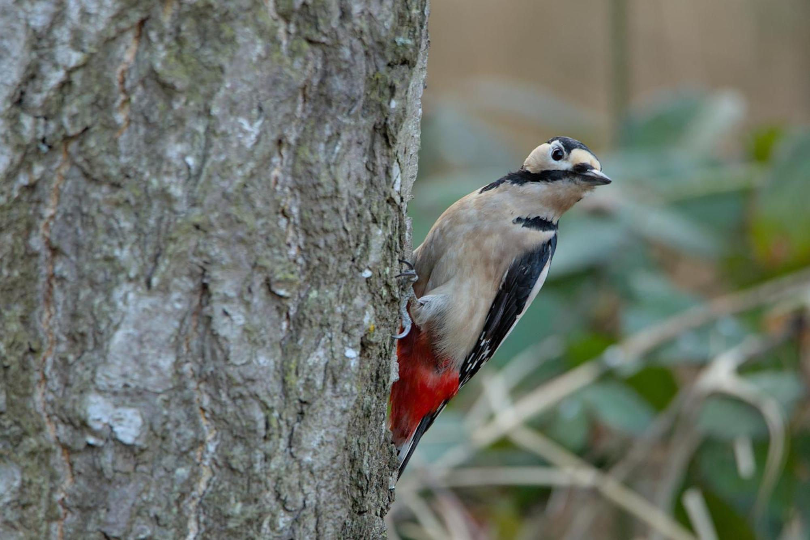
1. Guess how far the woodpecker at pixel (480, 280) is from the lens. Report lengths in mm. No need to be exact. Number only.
668
